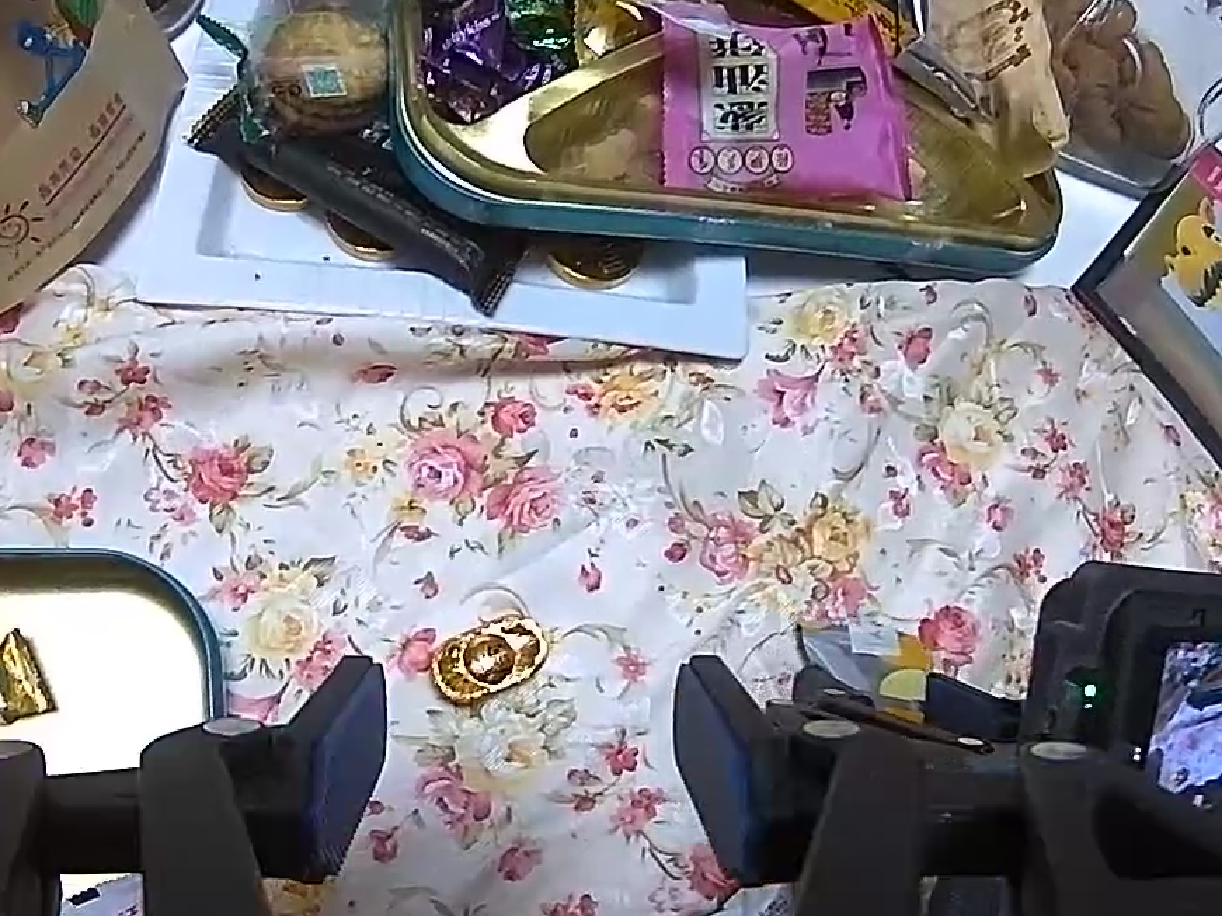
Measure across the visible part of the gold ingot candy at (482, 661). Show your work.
True span ≈ 3.9 cm
Edges: (432, 682), (543, 637)
Span in pixels = √((543 - 432)² + (682 - 637)²) = 120 px
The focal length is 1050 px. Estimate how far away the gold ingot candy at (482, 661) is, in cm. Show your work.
Distance = focal length · true span / span in pixels = 1050 · 3.9 / 120 = 34.1 cm
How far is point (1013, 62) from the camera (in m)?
0.406
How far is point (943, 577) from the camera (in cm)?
37.0
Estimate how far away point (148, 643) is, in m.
0.317
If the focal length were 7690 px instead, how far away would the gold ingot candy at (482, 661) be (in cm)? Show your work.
Distance = focal length · true span / span in pixels = 7690 · 3.9 / 120 = 249.9 cm
